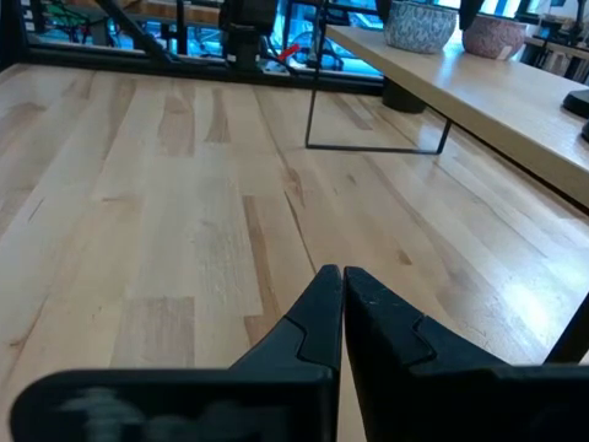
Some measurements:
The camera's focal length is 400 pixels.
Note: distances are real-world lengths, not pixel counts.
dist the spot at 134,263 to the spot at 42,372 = 9.3 cm
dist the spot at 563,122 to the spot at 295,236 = 20.7 cm
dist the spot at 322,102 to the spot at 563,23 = 382.1 cm
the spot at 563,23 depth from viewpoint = 335.0 cm
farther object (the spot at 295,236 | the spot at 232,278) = The spot at 295,236
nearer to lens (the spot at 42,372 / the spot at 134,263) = The spot at 42,372
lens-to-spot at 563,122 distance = 20.3 cm
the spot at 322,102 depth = 69.7 cm
